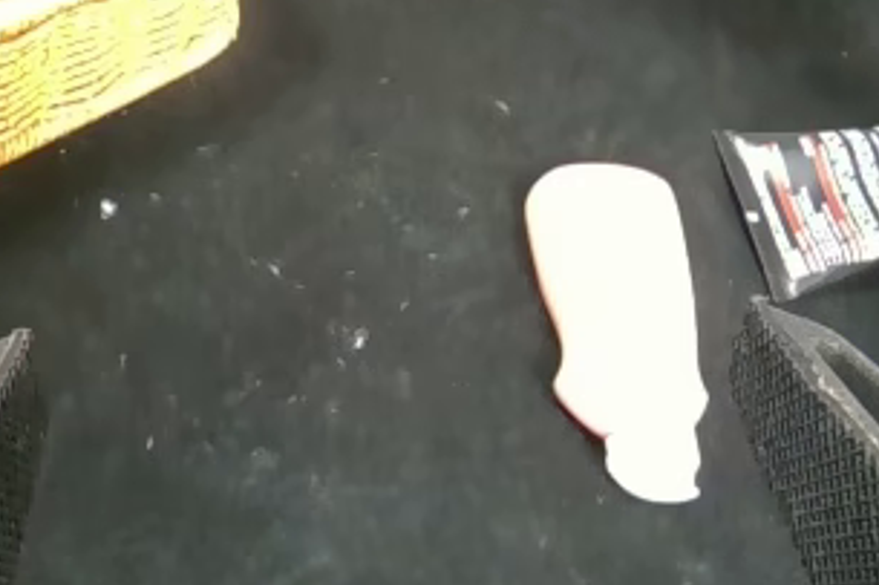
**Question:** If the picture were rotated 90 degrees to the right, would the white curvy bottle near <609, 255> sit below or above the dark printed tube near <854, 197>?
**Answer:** Above.

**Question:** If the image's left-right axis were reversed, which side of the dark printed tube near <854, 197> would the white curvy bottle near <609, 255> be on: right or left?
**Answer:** Right.

